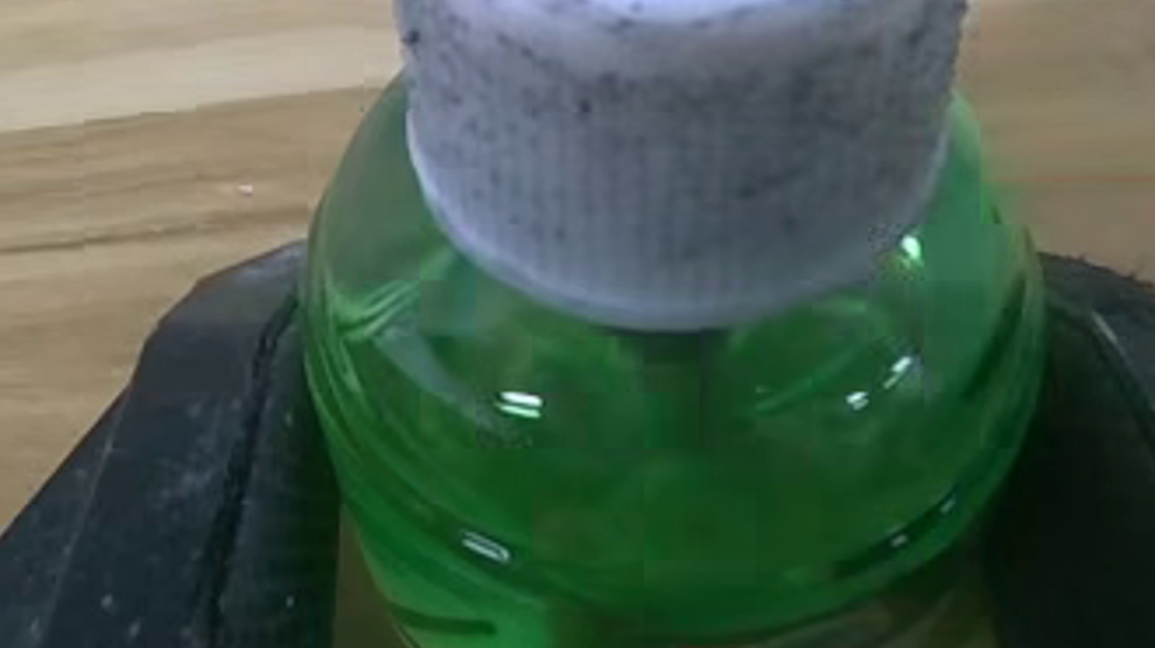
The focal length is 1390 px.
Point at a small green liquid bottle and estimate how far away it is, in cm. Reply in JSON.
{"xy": [677, 551], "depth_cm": 6.7}
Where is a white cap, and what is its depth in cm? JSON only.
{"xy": [729, 78], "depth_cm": 5.3}
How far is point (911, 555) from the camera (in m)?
0.070
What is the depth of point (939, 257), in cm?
6.9
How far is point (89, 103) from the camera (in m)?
0.146
